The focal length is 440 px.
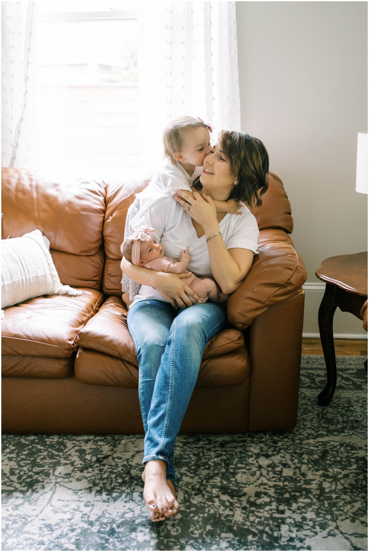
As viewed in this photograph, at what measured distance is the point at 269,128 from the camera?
2471mm

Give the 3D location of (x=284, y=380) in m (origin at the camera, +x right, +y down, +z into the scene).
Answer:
(0.38, 0.39, 1.65)

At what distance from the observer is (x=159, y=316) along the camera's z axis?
1626 mm

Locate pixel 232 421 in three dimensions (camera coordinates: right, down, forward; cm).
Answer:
(19, 57, 169)

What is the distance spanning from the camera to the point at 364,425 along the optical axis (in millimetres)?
1783

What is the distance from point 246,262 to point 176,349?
1.56 feet

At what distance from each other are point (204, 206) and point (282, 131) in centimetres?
110

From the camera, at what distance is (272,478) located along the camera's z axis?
1.48 meters

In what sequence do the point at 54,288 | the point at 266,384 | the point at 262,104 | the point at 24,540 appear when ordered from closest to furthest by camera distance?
the point at 24,540, the point at 266,384, the point at 54,288, the point at 262,104

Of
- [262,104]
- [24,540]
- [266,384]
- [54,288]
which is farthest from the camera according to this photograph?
[262,104]

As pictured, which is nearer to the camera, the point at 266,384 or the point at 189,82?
the point at 266,384

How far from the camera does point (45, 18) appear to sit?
2.53m

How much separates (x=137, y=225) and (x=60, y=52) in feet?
5.09

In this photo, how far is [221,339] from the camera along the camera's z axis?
1.58m

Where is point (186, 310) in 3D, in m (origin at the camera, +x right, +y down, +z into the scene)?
(0.01, 0.13, 1.58)

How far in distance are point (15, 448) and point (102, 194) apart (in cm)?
126

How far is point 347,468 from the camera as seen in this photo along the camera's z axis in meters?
1.53

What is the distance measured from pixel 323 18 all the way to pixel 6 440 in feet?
8.32

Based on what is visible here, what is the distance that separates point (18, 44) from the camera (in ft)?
7.88

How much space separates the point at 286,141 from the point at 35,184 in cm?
140

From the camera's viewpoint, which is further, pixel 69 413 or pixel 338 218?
pixel 338 218

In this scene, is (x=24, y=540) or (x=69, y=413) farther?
(x=69, y=413)

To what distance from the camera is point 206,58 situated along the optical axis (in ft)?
7.58
